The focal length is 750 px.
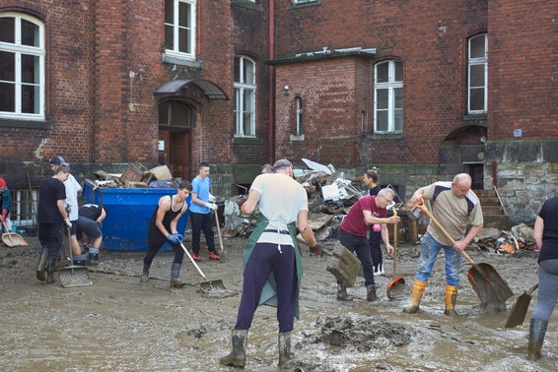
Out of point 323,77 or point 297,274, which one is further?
point 323,77

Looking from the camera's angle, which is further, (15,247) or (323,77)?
(323,77)

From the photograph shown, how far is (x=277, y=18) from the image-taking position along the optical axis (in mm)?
22793

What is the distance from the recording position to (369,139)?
21009 millimetres

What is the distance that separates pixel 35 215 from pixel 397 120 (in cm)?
982

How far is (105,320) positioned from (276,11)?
632 inches

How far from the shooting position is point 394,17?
2047cm

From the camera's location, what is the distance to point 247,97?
22657mm

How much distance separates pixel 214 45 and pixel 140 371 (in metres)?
15.3

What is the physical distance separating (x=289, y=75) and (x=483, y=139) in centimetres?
670

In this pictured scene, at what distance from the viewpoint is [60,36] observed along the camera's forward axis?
57.6 ft

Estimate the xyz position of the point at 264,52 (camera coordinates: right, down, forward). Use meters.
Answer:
(-0.43, -4.00, 22.67)

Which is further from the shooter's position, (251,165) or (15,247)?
(251,165)

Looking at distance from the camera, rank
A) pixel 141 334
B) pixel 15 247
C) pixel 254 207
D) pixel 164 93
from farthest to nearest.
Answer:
pixel 164 93, pixel 15 247, pixel 141 334, pixel 254 207

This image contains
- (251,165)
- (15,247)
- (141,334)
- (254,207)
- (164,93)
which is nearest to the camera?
(254,207)

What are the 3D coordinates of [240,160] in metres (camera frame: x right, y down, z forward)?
(-1.12, -0.72, 21.79)

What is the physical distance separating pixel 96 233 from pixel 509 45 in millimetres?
9850

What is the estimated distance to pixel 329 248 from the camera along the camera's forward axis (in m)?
15.6

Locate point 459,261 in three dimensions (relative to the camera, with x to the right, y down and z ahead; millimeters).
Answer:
(2130, 888, 8815)

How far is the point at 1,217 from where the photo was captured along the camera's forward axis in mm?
15002

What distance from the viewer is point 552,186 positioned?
52.2ft

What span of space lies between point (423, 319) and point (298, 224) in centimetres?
261

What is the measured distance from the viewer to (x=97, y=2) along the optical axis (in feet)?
58.9
